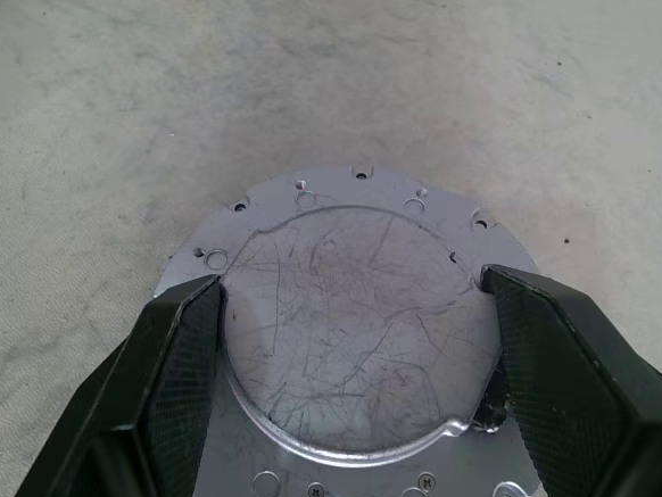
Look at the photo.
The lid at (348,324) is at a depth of 9.7 centimetres.
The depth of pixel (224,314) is 9.7 centimetres.
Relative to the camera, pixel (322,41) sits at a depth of 16.4 centimetres.
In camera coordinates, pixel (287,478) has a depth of 8.3 centimetres.
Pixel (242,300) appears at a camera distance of 9.8 centimetres.
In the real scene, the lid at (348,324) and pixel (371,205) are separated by 3.2 centimetres, point to point.
